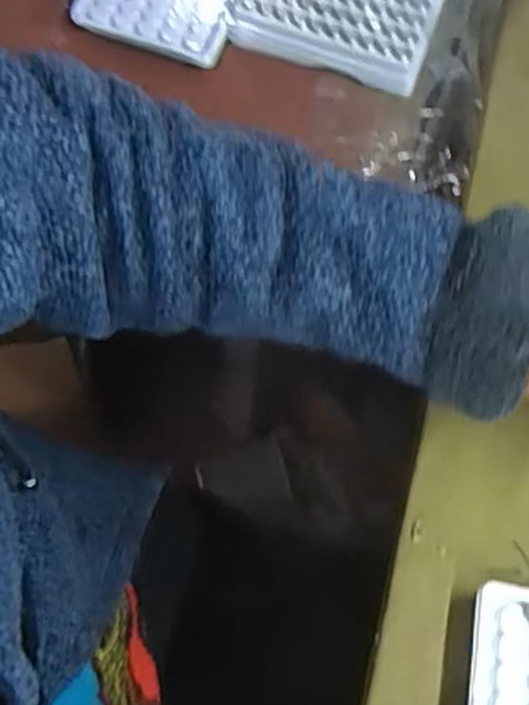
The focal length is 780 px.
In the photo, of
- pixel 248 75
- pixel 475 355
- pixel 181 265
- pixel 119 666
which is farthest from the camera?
pixel 248 75

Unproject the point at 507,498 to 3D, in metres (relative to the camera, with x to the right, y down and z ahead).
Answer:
(0.113, 0.068, 0.352)

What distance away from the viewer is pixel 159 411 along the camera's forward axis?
117.8cm

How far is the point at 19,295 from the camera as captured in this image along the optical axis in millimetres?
323

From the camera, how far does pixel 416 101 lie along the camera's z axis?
1.661ft

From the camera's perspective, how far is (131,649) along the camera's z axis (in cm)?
44.8

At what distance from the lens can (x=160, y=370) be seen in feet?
3.815

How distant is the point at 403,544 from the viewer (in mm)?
348

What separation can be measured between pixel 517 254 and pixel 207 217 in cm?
13.0

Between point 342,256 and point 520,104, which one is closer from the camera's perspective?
point 342,256

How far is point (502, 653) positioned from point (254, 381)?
0.823 m

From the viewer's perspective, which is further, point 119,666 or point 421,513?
point 119,666

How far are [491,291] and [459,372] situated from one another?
0.035 m

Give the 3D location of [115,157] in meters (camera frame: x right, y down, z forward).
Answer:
(-0.061, -0.081, 0.330)

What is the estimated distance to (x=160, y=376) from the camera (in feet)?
3.817

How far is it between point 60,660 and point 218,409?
77.7 cm

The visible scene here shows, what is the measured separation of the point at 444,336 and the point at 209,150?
128 mm

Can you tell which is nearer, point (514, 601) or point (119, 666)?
point (514, 601)

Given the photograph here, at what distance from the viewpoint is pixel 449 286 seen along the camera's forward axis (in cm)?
30.6

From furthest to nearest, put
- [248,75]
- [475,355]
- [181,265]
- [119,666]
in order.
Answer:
[248,75], [119,666], [181,265], [475,355]

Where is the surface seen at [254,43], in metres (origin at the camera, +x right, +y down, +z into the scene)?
(-0.005, -0.203, 0.512)

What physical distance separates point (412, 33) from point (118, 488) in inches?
13.89

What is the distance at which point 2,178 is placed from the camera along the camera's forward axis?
11.64 inches
